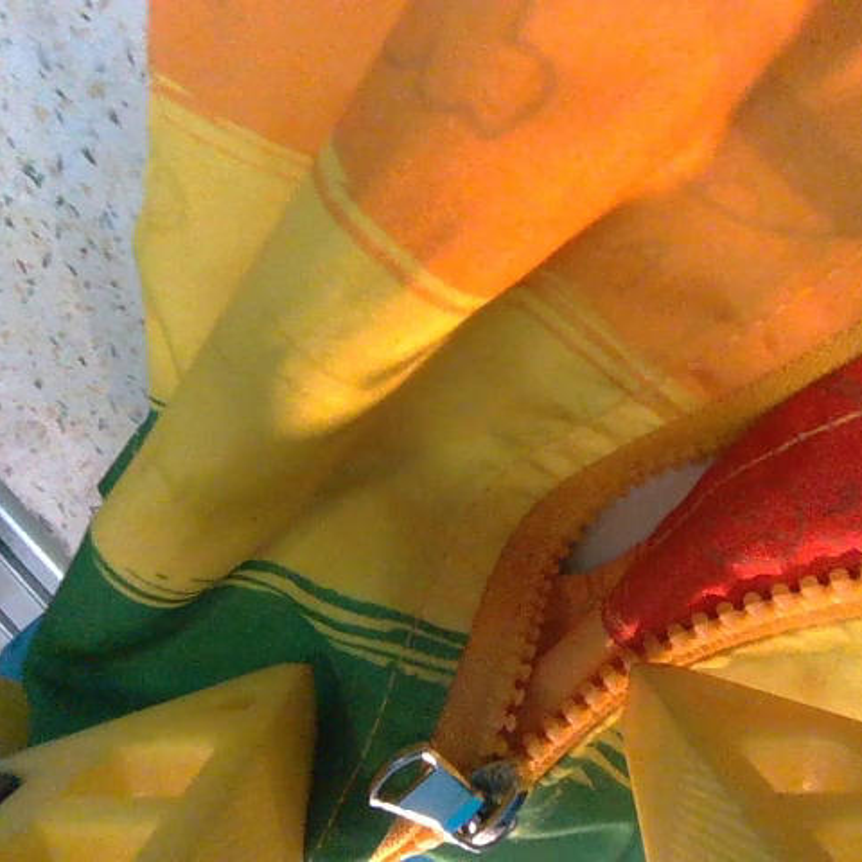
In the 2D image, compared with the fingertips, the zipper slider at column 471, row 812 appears lower.
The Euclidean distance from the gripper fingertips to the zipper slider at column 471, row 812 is 1.3 centimetres.
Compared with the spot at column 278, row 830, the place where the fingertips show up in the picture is higher.
